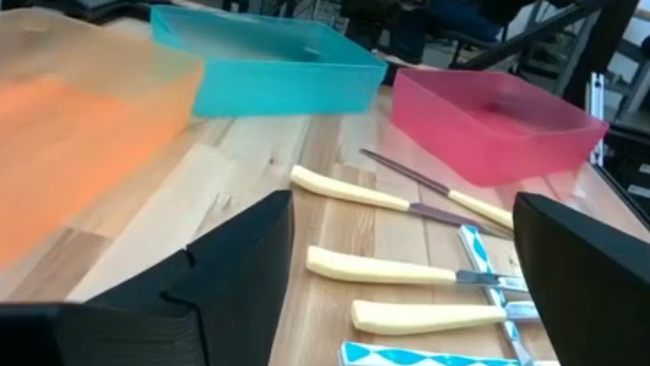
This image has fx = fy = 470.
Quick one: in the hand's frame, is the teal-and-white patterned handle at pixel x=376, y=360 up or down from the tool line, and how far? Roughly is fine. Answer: Go 15 centimetres down.
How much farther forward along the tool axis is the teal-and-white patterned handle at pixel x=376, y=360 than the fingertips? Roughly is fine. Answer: Roughly 10 centimetres.
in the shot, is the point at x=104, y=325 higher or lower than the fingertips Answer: In the shot, the point at x=104, y=325 appears lower than the fingertips.
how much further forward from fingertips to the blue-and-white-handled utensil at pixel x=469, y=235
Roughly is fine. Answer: 25 centimetres or so.
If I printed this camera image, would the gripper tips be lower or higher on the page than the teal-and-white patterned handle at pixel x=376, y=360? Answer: The gripper tips are higher in the camera image.
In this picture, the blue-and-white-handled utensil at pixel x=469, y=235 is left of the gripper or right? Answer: Easy: right.
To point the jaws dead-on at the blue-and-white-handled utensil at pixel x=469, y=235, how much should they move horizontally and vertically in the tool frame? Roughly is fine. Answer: It's 8 centimetres right and 17 centimetres down.
